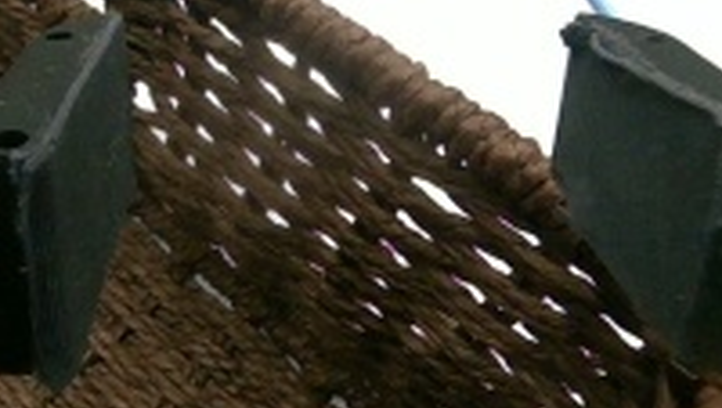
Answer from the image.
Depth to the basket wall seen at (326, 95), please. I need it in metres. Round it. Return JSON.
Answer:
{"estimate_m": 0.15}
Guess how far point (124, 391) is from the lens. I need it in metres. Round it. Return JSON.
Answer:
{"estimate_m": 0.21}
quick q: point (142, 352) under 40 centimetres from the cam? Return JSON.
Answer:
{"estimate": true}
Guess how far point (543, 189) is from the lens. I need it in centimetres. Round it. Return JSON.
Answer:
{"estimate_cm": 12}
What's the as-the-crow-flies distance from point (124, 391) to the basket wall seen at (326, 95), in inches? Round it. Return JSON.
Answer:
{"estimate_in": 4}
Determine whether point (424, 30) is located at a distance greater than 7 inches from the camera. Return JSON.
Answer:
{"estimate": true}
